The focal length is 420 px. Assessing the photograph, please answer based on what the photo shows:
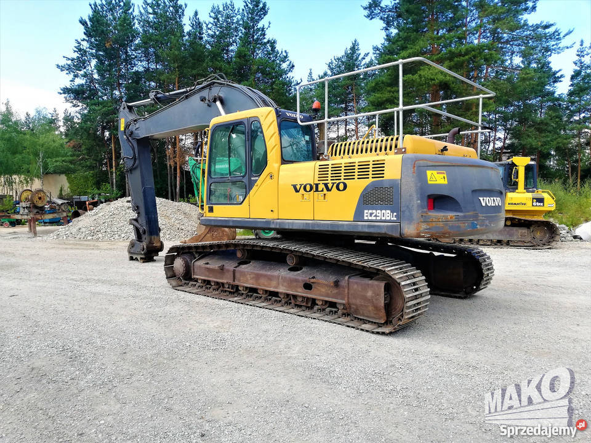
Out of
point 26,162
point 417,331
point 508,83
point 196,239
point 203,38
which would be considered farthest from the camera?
point 26,162

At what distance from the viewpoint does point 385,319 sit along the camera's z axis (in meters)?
4.72

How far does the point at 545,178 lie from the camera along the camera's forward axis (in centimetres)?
3656

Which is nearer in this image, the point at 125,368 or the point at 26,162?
the point at 125,368

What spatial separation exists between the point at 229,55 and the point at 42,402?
31.4 meters

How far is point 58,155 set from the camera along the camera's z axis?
158ft

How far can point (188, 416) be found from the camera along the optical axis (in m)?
3.02

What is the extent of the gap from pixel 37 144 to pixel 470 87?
1819 inches

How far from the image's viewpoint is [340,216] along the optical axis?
16.6ft

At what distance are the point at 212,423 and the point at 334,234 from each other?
3331mm

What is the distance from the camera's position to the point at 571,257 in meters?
10.8

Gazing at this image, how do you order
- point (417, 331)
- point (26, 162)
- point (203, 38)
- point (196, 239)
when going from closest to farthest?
1. point (417, 331)
2. point (196, 239)
3. point (203, 38)
4. point (26, 162)

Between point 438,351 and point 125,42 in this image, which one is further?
point 125,42

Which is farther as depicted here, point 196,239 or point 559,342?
point 196,239

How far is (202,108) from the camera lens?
7.51 meters

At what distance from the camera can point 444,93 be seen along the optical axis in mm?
22406

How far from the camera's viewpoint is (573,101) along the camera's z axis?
1353 inches

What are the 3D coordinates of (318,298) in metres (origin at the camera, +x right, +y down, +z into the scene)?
(0.29, 0.98, 5.32)

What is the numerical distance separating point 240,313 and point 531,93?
33634 millimetres

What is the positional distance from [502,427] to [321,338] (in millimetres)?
2039

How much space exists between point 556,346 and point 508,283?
11.1 feet

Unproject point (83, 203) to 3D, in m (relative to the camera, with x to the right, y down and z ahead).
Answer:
(-15.07, -1.25, 29.84)

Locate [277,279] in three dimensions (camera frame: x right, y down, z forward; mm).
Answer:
(-239, 785, 5727)
